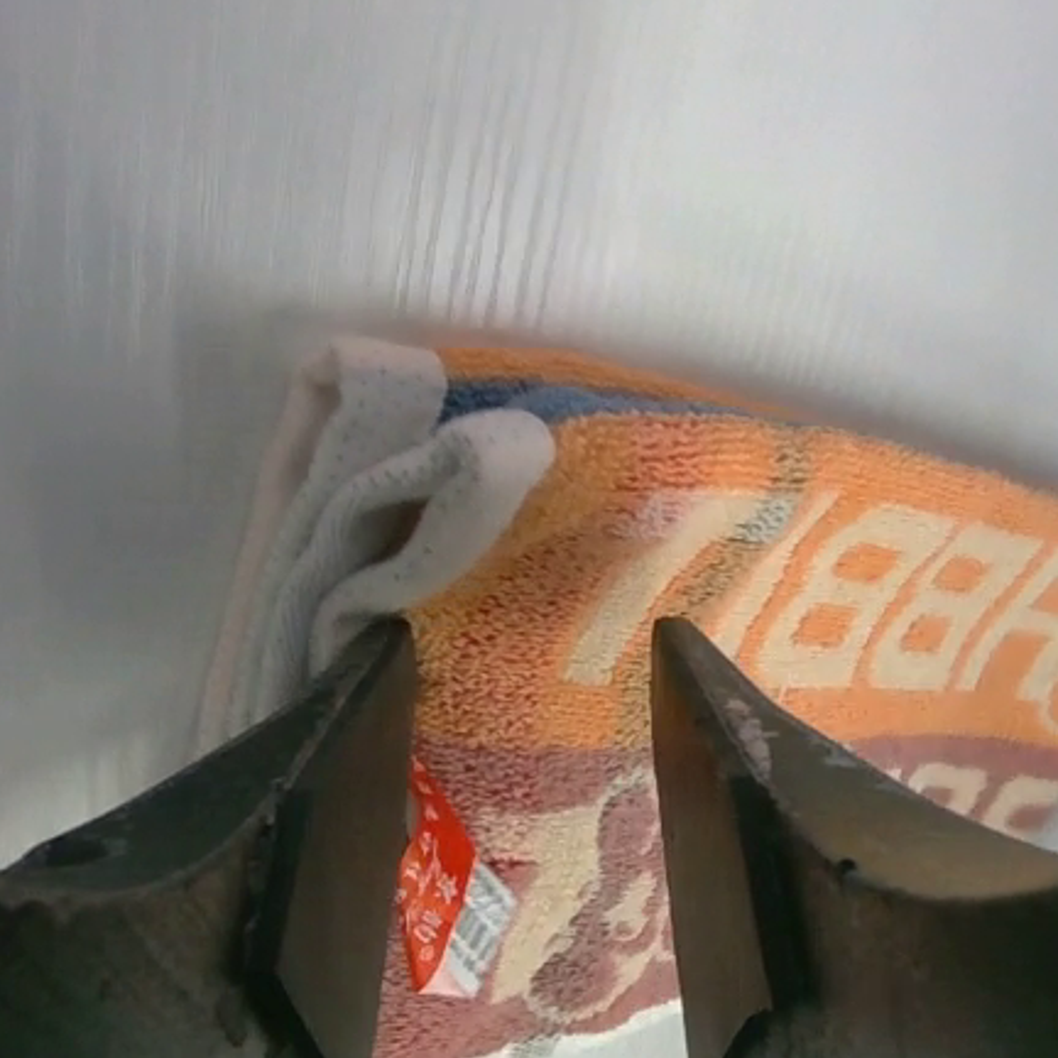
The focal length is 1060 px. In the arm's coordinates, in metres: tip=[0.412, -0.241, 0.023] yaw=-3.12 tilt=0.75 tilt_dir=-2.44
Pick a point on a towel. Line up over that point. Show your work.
Towel: at (591, 498)
Spot straight below the gripper: (527, 640)
Error right in the picture ≈ 0.007 m
Error up in the picture ≈ 0.022 m
Picture right, in the arm's axes = (cos(yaw), sin(yaw)) = (cos(-3.12), sin(-3.12)) = (-1.000, -0.022)
Picture up, in the arm's axes = (-sin(yaw), cos(yaw)) = (0.022, -1.000)
Move = error right * picture right + error up * picture up = 0.007 * (-1.000, -0.022) + 0.022 * (0.022, -1.000) = (-0.007, -0.022) m
Goal = tip + move = (0.412, -0.241) + (-0.007, -0.022) = (0.405, -0.263) m
Length of the move = sqrt((-0.007)^2 + (-0.022)^2) = 0.023 m
Lined up before the move (within 0.02 m)? 0.023 >= 0.02, so no
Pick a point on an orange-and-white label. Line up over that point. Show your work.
Orange-and-white label: at (456, 902)
Spot straight below the gripper: (527, 640)
Error right in the picture ≈ -0.014 m
Error up in the picture ≈ -0.040 m
Picture right, in the arm's axes = (cos(yaw), sin(yaw)) = (cos(-3.12), sin(-3.12)) = (-1.000, -0.022)
Picture up, in the arm's axes = (-sin(yaw), cos(yaw)) = (0.022, -1.000)
Move = error right * picture right + error up * picture up = -0.014 * (-1.000, -0.022) + (-0.040) * (0.022, -1.000) = (0.013, 0.040) m
Goal = tip + move = (0.412, -0.241) + (0.013, 0.040) = (0.425, -0.201) m
Length of the move = sqrt(0.013^2 + 0.040^2) = 0.042 m
Lined up before the move (within 0.02 m)? 0.042 >= 0.02, so no
